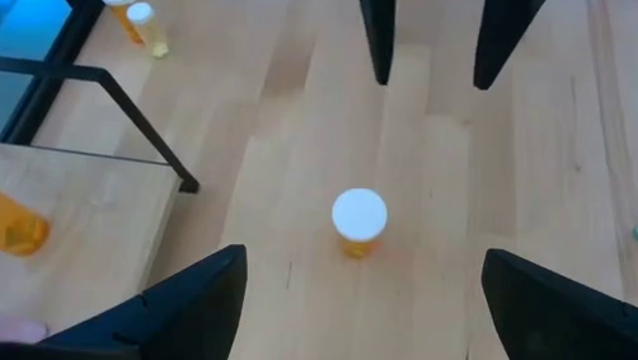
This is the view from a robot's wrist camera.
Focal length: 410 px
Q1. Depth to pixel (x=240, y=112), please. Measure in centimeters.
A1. About 47.1 centimeters.

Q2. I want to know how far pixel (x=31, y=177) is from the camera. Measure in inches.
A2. About 15.4 inches.

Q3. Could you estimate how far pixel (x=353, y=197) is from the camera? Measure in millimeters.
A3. About 341 millimeters.

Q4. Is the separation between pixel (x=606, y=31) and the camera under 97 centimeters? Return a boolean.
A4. True

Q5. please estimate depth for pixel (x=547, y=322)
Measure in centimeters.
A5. About 7.7 centimeters.

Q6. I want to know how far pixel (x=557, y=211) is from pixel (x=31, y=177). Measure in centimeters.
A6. About 50.8 centimeters.

